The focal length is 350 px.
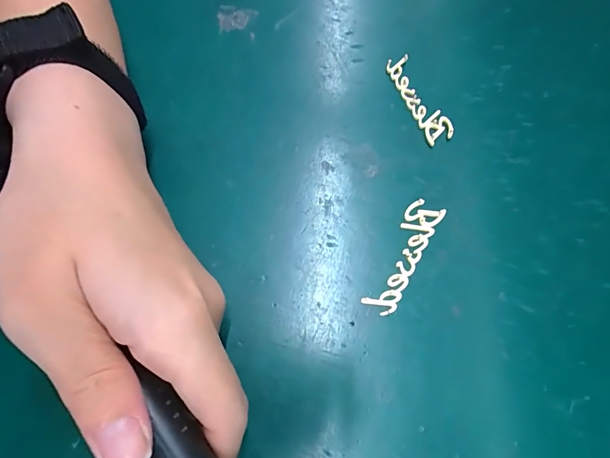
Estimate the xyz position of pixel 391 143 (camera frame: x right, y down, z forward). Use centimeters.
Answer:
(5.1, -5.0, 20.6)

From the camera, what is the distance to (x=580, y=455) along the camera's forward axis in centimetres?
14.9

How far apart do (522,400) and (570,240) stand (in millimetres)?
89

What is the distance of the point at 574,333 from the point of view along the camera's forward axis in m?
0.17

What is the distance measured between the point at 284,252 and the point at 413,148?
0.319 feet

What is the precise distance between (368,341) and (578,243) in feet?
0.41

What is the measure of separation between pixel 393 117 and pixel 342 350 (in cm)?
13.8

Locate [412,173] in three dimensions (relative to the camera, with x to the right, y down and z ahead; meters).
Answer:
(0.061, -0.031, 0.200)

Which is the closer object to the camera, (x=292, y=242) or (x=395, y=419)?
(x=395, y=419)

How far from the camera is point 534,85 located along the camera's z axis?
22.4 centimetres

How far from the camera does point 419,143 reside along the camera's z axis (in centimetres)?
20.8

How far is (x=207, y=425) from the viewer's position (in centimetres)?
11.5

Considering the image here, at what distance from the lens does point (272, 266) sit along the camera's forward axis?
0.588 ft

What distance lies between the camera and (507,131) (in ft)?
0.70

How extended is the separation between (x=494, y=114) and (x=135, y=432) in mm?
242

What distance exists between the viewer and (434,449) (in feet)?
0.49

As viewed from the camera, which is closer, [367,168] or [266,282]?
[266,282]

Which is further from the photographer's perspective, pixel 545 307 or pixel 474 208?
pixel 474 208

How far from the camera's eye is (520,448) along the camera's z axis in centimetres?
15.0

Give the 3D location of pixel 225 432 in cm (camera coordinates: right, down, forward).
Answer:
(-2.6, 6.7, 11.7)
